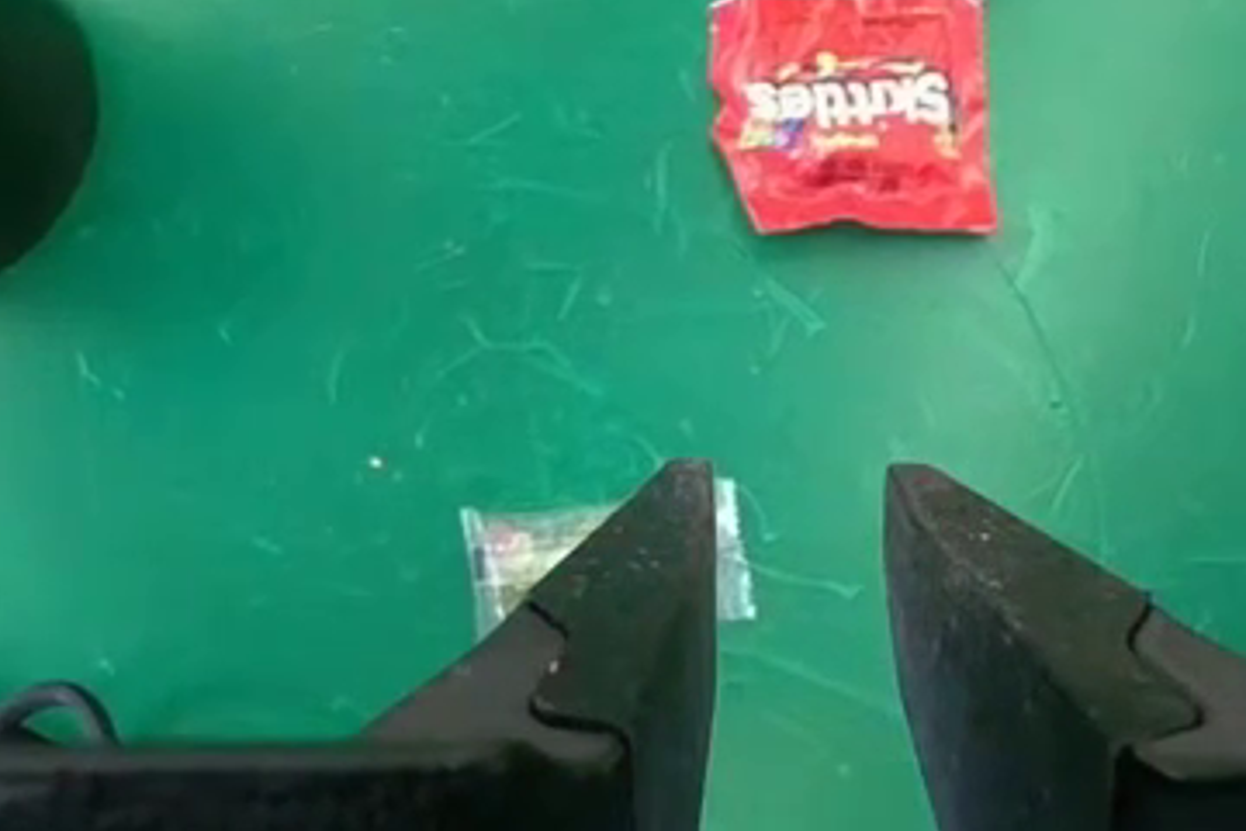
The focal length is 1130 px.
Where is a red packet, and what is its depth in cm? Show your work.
Pixel: (842, 67)
Edge pixels: (722, 113), (985, 109)
Size in the image = sqrt((985 - 722)^2 + (113 - 109)^2) = 263 px
Real size ≈ 7.6 cm
Depth = focal length * real size / size in the image = 1130 * 7.6 / 263 = 32.7 cm
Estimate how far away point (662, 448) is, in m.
0.313
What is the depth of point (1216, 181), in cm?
31.6
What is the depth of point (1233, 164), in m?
0.317
